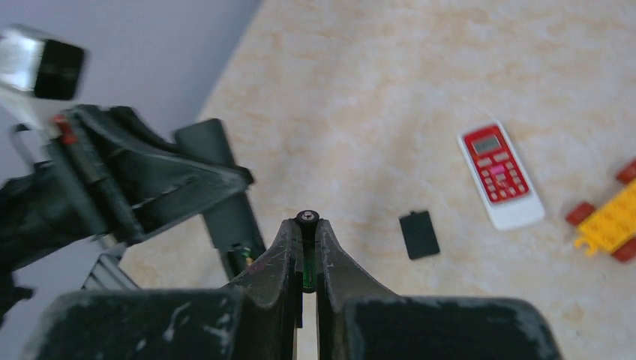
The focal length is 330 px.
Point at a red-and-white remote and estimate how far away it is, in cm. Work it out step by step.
Location: (511, 199)
Edge pixels: (479, 126), (522, 225)
Size in the image = sqrt((522 - 479)^2 + (225 - 126)^2) = 108 px
True size ≈ 12.8 cm
Distance = focal length * true size / size in the image = 330 * 12.8 / 108 = 39.1 cm
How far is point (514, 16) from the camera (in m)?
0.447
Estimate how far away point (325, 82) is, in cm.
55.9
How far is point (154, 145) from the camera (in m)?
0.247
